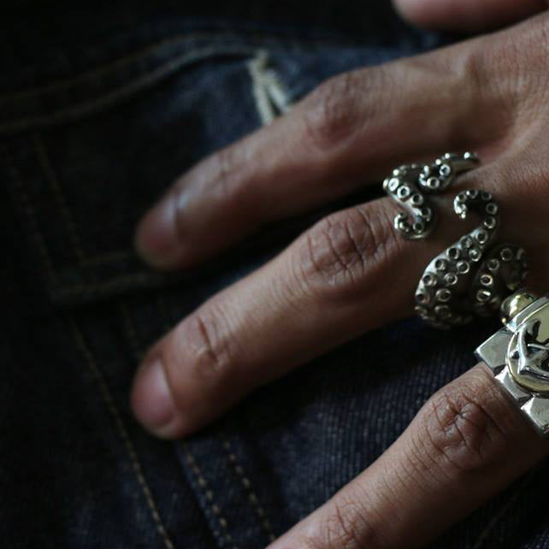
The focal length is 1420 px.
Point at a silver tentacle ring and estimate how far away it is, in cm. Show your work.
Location: (464, 258)
Edges: (425, 166), (483, 315)
Size in pixels = sqrt((483 - 425)^2 + (315 - 166)^2) = 160 px
Actual size ≈ 2.9 cm
Depth = focal length * actual size / size in pixels = 1420 * 2.9 / 160 = 25.7 cm
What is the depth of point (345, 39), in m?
0.346
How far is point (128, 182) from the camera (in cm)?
30.1
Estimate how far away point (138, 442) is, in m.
0.281
